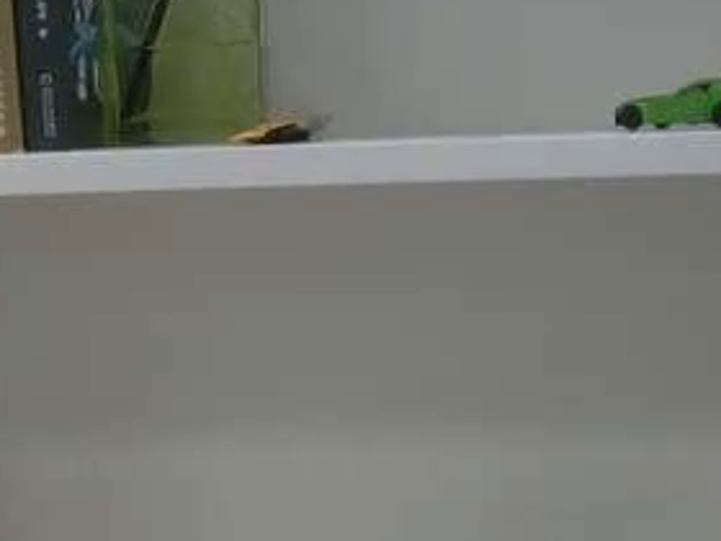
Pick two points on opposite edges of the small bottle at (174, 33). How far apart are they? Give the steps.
Actual size ≈ 8.9 cm
Edges: (102, 36), (264, 31)
Apparent size = √((264 - 102)² + (36 - 31)²) = 162 px
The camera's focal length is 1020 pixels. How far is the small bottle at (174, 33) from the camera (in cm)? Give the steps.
Distance = focal length · actual size / apparent size = 1020 · 8.9 / 162 = 56.0 cm
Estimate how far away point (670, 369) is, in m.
0.698
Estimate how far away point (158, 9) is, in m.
0.550
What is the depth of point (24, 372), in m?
0.733
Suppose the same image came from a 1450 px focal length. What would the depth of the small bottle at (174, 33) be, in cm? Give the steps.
Distance = focal length · actual size / apparent size = 1450 · 8.9 / 162 = 79.7 cm
